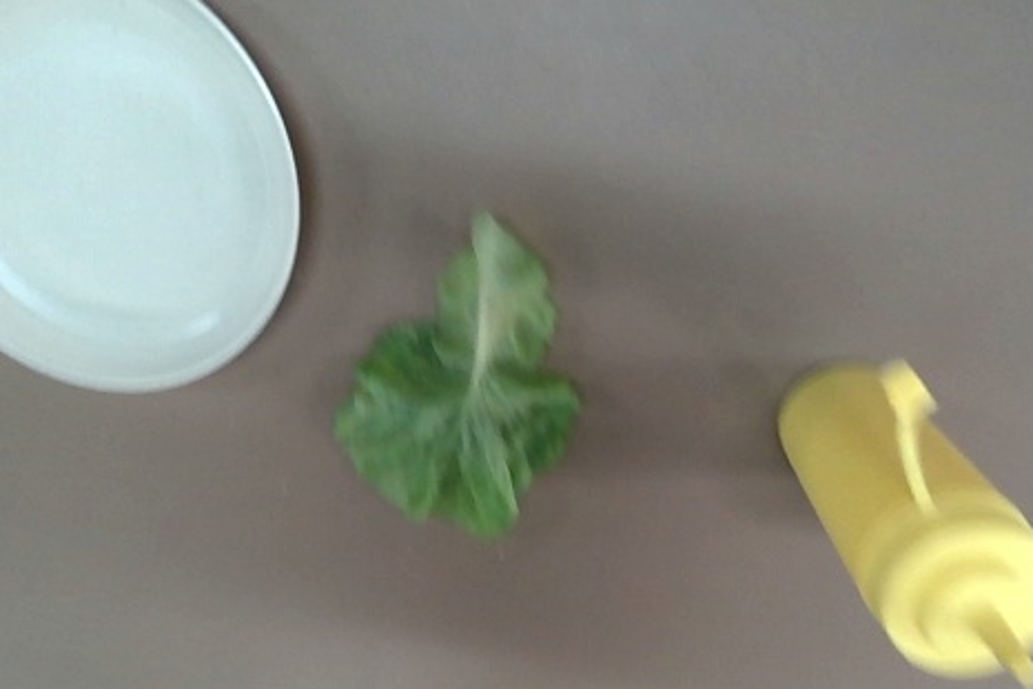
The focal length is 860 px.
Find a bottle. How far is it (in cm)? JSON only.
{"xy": [947, 563], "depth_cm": 29.5}
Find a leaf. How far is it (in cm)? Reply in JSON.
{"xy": [455, 415], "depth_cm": 43.7}
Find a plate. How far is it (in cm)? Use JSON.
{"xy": [80, 147], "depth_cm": 40.2}
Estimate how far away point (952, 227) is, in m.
0.402
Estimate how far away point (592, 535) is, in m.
0.489
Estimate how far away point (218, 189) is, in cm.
40.8
